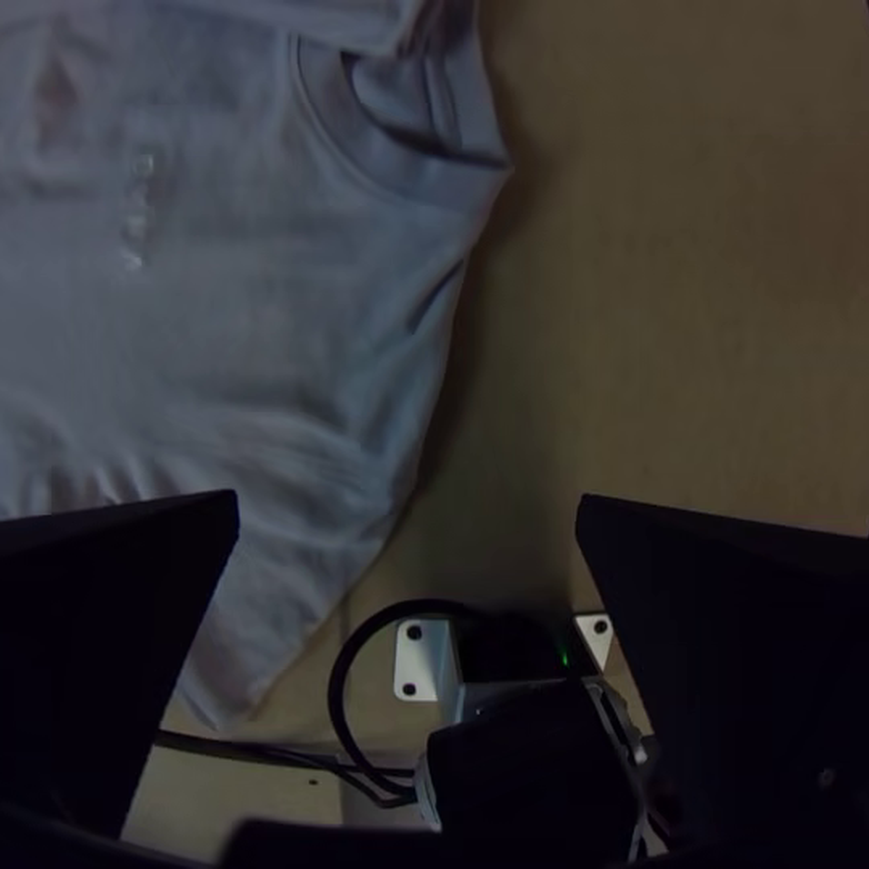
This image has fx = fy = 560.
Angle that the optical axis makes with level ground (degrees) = 75
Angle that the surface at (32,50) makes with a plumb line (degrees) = 90
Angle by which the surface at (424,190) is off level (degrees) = 23
